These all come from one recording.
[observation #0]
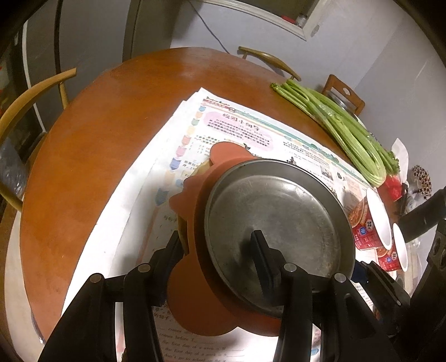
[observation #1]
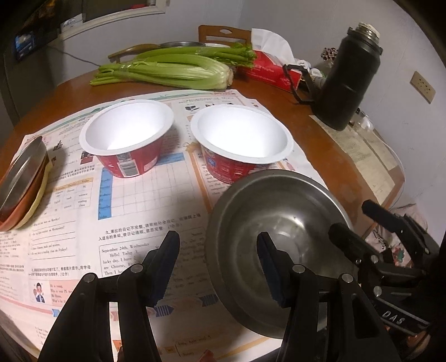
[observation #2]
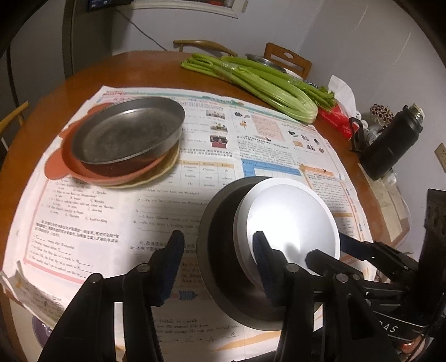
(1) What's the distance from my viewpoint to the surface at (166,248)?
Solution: 9.5 cm.
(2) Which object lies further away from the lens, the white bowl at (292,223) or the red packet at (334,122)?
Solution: The red packet, I'd say.
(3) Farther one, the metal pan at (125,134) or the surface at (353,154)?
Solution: That would be the surface at (353,154).
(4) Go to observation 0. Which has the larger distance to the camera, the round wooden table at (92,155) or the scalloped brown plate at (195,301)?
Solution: The round wooden table.
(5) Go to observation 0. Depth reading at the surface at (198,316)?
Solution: Roughly 7.8 cm.
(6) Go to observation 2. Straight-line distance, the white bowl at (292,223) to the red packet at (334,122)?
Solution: Close to 49.5 cm.
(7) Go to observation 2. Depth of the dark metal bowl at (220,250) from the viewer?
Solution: 12.2 cm or so.
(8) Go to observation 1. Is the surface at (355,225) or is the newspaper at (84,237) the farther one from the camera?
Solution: The surface at (355,225), I'd say.
